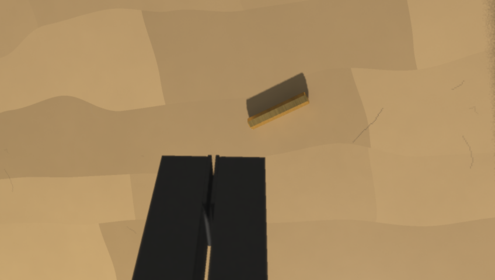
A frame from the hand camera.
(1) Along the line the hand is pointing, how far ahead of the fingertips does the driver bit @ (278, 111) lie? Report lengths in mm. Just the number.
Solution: 120
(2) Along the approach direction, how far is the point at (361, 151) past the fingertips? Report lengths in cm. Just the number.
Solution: 10.0
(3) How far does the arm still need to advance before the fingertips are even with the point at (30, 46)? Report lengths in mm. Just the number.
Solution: 190
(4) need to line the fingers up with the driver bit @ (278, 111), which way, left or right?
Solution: right
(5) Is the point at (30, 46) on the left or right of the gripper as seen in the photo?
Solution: left
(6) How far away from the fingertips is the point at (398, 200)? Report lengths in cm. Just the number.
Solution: 17.6
